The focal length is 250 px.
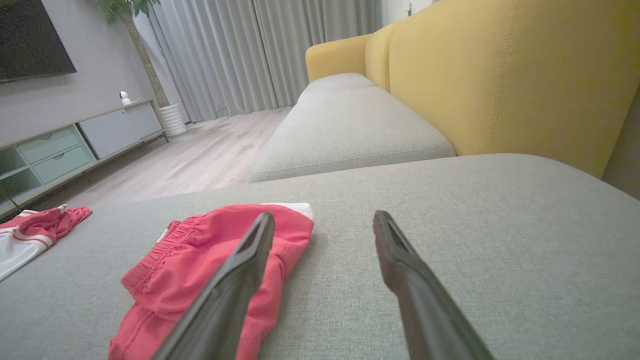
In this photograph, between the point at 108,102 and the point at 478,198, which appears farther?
the point at 108,102

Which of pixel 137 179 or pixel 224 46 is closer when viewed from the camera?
pixel 137 179

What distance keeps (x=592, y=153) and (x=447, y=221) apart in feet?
1.701

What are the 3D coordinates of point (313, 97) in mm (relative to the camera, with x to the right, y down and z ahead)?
(-43, -599, 1430)

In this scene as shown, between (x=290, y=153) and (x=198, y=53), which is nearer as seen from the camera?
(x=290, y=153)

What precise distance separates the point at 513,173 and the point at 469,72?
0.313m

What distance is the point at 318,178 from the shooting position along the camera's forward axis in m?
0.451

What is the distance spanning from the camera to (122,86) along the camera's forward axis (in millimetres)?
2664

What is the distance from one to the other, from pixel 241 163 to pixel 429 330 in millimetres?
1833

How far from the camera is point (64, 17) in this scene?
6.784ft

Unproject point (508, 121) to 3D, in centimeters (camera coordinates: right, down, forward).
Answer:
(39.0, -16.3, 49.9)

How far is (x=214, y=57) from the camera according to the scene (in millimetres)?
3396

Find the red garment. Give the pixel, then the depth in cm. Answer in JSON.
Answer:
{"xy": [200, 260], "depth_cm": 22.2}

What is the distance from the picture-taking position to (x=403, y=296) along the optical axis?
77 millimetres

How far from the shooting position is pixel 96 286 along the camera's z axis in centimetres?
28.7

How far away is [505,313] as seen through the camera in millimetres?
186

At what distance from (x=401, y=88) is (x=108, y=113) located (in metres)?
2.453

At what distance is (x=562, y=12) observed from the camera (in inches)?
15.43
